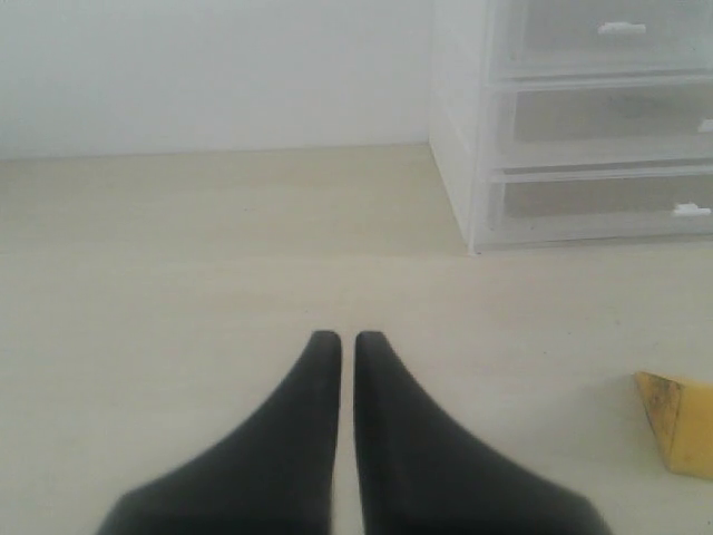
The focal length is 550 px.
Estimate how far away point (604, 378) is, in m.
0.360
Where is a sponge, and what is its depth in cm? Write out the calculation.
Location: (679, 421)
Endpoints: (673, 379), (673, 472)
Size in pixels = 472 − 379 = 93 px
Physical size ≈ 5.0 cm
Depth = focal length × physical size ÷ size in pixels = 550 × 5.0 ÷ 93 = 29.6 cm
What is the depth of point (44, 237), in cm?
54.8
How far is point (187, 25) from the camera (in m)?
0.611
